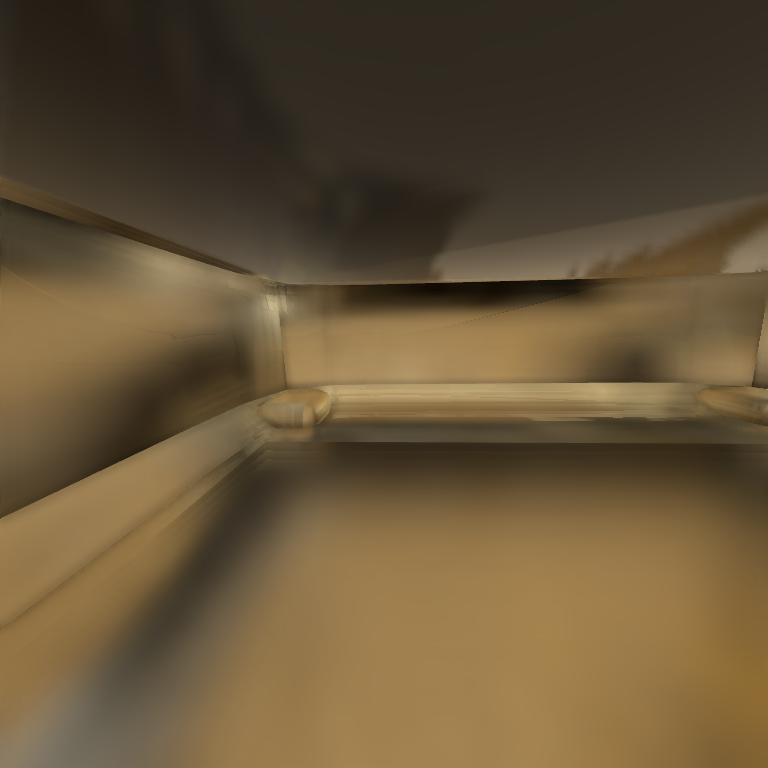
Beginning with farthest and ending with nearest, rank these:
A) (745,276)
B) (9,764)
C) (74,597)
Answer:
(745,276), (74,597), (9,764)

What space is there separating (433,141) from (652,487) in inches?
5.26

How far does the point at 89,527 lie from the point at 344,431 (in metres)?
0.108

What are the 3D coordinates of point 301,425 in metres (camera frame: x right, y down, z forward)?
(-0.050, 0.025, 0.179)

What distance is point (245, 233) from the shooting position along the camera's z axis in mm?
94

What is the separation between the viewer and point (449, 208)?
3.04 inches

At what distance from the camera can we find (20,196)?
6.6 centimetres

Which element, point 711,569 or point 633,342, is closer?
point 711,569

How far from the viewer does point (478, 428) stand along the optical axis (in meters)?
0.173

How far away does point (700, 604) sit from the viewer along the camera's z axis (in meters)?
0.063

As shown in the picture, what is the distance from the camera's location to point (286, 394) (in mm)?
204

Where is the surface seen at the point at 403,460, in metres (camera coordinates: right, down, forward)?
(0.009, 0.035, 0.133)

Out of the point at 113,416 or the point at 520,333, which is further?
the point at 520,333

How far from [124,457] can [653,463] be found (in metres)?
0.210

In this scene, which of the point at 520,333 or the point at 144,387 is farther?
the point at 520,333

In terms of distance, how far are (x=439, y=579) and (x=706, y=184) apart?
0.110m

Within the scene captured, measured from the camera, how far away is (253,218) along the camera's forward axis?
82 mm

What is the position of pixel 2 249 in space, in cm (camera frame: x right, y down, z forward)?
(-10.0, -3.5, 7.7)

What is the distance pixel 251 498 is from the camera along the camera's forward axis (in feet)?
0.346

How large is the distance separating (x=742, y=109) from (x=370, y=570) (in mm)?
108

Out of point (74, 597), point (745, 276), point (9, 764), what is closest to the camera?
point (9, 764)

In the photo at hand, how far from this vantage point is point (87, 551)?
7.9 cm

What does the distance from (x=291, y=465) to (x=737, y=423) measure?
0.837ft
